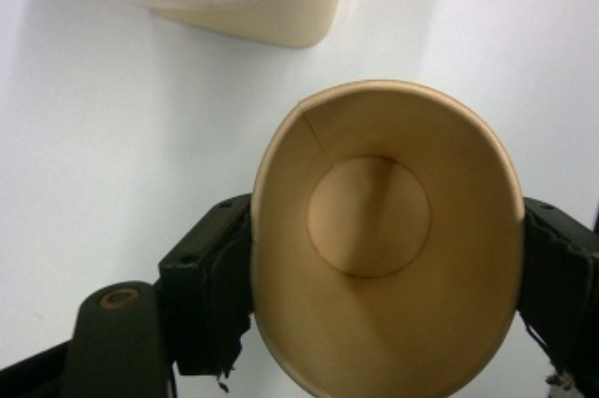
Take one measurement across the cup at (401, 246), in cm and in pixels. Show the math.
Real size ≈ 6.5 cm
Edges: (253, 246), (521, 246)
Size in the image = 521 − 253 = 268 px
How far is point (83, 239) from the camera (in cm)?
27.5
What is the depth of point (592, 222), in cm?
27.2
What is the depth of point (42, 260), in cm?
27.6
